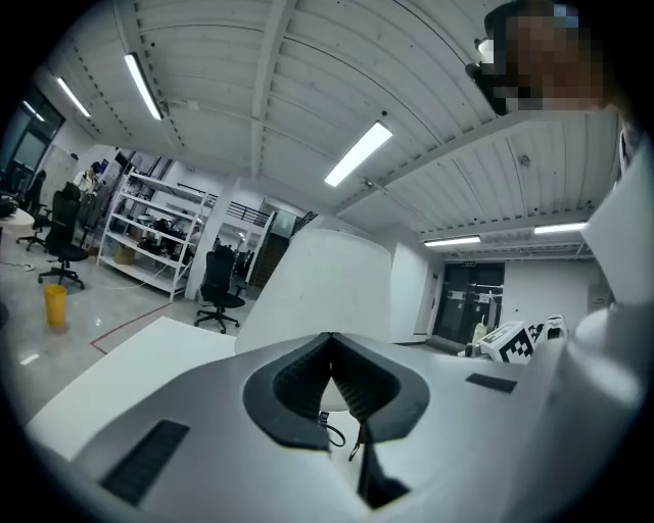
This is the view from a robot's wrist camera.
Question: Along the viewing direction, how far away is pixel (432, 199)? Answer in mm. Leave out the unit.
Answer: 2287

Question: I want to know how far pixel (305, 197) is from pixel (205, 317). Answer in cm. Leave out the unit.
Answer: 302.3

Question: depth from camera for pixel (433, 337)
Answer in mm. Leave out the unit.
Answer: 3662

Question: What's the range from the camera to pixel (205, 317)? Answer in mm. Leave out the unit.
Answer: 1739

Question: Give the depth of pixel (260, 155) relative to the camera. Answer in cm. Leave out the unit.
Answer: 234.2

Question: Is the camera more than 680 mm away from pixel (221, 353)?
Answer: No

